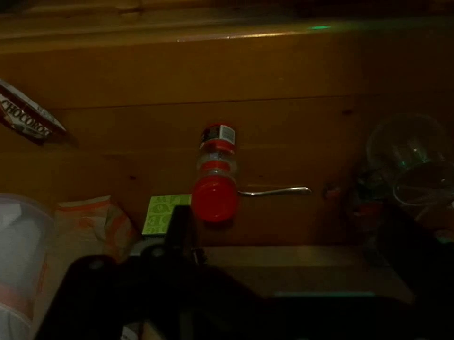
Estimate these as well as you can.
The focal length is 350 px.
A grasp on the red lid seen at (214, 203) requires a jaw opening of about five centimetres.
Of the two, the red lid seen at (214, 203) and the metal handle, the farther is the metal handle.
